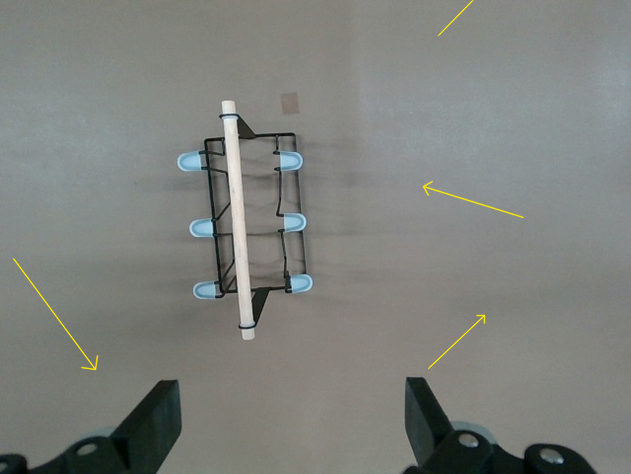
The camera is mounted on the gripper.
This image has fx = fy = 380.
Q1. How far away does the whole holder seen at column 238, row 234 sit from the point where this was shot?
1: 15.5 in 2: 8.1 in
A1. 1

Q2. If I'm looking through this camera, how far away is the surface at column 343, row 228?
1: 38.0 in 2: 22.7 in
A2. 2

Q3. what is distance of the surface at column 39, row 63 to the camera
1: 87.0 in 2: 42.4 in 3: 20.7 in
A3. 3

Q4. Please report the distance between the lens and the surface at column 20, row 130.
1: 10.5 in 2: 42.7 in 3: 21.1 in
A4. 3

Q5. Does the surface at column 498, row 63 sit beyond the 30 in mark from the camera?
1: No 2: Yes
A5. 1

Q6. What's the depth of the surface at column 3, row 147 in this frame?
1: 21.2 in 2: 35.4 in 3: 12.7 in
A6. 1

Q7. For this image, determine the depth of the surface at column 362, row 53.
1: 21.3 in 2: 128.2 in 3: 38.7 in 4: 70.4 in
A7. 1

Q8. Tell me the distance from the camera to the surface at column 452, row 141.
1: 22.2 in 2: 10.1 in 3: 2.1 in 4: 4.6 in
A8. 1

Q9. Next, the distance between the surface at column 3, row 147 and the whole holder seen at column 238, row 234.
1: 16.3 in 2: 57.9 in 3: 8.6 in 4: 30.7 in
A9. 1

